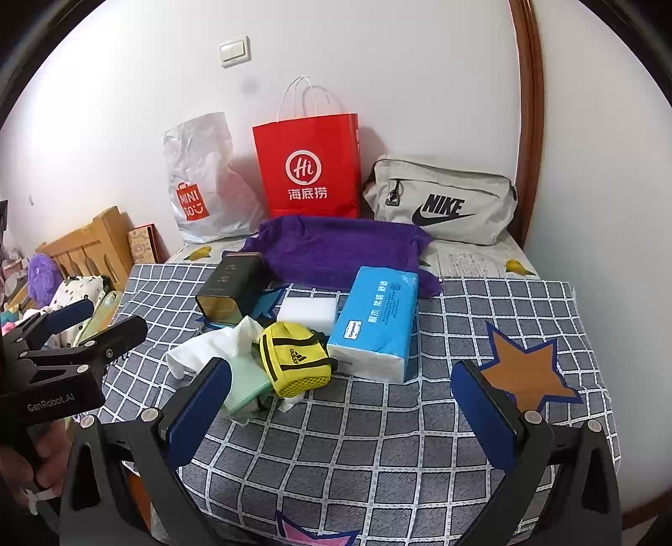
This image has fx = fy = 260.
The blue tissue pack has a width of 89 mm.
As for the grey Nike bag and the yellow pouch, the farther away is the grey Nike bag.
